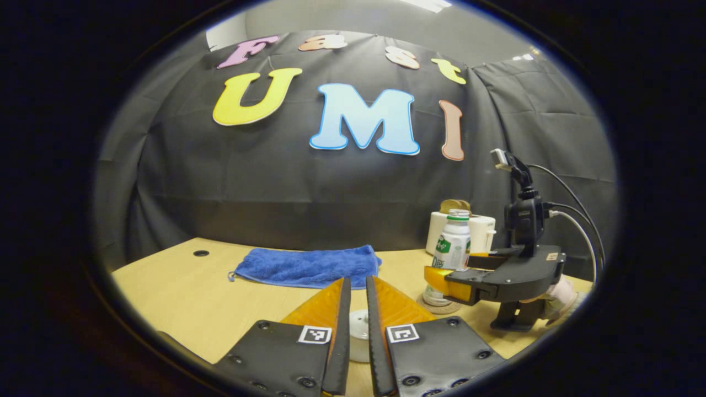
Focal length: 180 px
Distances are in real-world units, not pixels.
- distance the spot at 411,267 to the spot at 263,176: 55.3 cm
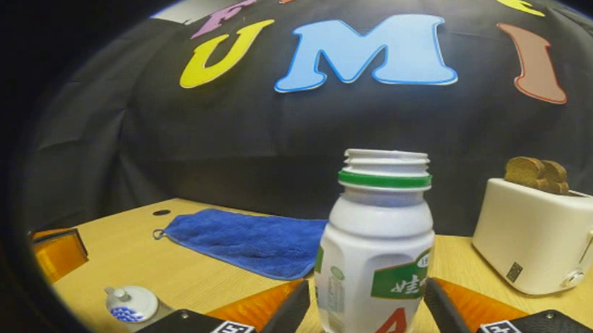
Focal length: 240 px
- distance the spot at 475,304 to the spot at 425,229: 5.3 cm
